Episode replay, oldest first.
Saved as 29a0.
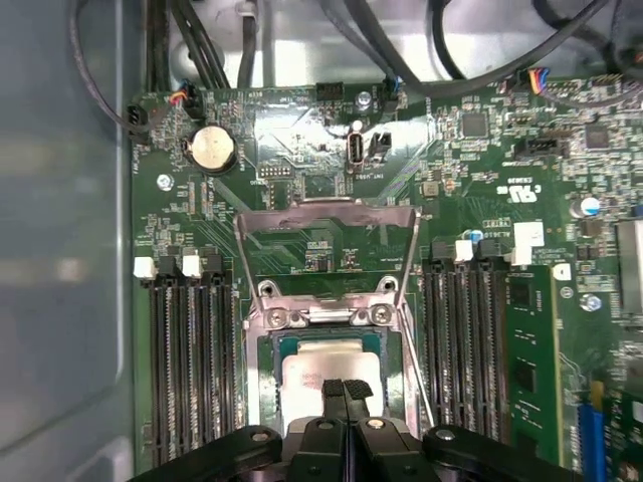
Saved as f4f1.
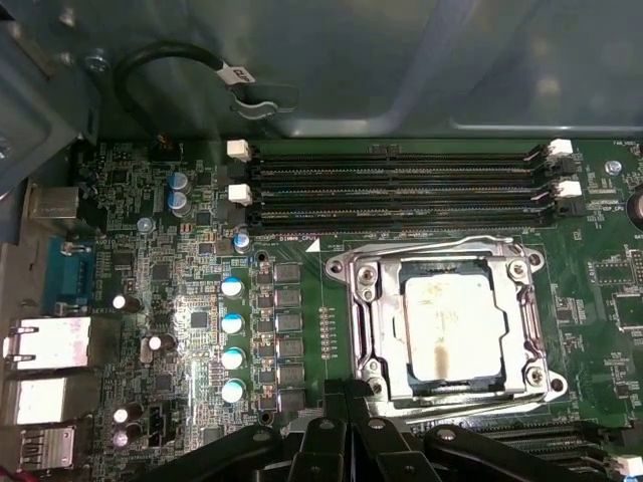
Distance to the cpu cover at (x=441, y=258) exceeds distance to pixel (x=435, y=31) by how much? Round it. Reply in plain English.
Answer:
Taking pixel (x=435, y=31) as the reference, the cpu cover at (x=441, y=258) is farther away by 5 cm.
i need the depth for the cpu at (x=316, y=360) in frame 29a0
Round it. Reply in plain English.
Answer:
From the lens, the cpu at (x=316, y=360) in frame 29a0 is about 17 cm away.
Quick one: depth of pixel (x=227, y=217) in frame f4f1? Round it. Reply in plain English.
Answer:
Measured from the camera, pixel (x=227, y=217) in frame f4f1 is 16 cm away.
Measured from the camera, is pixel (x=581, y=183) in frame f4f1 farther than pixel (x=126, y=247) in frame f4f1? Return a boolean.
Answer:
true
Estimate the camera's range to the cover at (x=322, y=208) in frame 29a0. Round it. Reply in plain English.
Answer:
The estimated depth of the cover at (x=322, y=208) in frame 29a0 from the camera is 18 cm.
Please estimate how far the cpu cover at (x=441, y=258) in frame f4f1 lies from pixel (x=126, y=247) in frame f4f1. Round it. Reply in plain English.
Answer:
Going straight from the cpu cover at (x=441, y=258) in frame f4f1 to pixel (x=126, y=247) in frame f4f1 covers 14 cm.
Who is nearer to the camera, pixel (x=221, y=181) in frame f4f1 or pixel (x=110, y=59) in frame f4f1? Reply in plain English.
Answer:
Of pixel (x=221, y=181) in frame f4f1 and pixel (x=110, y=59) in frame f4f1, the one in front from the camera's view is pixel (x=110, y=59) in frame f4f1.
